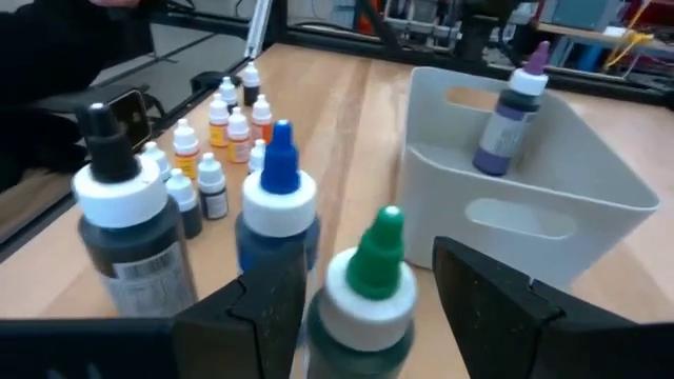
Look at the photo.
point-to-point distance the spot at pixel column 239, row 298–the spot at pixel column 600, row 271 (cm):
28
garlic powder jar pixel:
Not visible
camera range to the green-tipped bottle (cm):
9
